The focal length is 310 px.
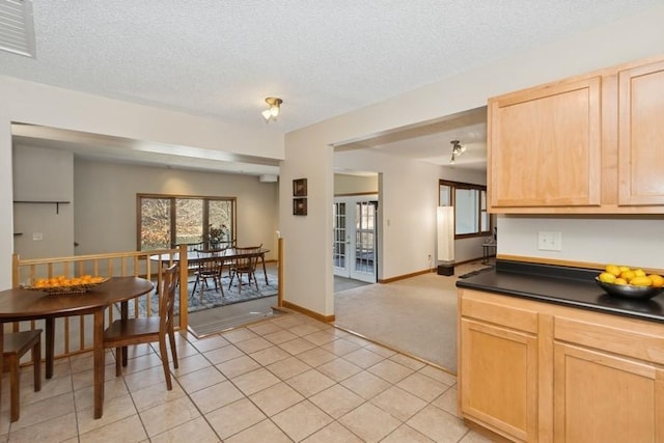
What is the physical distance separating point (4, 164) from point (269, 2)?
2689 millimetres

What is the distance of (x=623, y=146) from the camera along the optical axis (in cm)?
160

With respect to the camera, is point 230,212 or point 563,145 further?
point 230,212

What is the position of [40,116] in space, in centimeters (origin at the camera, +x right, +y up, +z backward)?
(-262, 94, -275)

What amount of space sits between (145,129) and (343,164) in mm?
2916

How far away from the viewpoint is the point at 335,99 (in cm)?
312

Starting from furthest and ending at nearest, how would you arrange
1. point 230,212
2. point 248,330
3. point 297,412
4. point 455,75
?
point 230,212 > point 248,330 > point 455,75 > point 297,412

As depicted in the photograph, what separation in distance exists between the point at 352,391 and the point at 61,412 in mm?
2042

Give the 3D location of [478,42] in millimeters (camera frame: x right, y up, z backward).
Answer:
(994, 1216, -2066)

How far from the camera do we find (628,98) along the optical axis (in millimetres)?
1588

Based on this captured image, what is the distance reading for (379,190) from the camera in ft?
19.5

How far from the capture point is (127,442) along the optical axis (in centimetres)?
183

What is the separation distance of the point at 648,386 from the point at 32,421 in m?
3.48

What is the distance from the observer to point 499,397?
1767 mm

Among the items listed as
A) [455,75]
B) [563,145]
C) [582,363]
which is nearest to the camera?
[582,363]

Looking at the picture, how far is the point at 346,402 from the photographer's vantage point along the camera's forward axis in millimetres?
2236

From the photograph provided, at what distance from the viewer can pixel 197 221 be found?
7758 millimetres

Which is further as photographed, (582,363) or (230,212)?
(230,212)

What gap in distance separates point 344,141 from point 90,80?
97.7 inches

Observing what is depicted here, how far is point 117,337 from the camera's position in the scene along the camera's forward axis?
7.41 feet

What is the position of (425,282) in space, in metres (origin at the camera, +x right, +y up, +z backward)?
(1.85, -1.21, -6.02)

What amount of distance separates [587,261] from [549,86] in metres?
1.13

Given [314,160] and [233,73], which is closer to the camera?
[233,73]
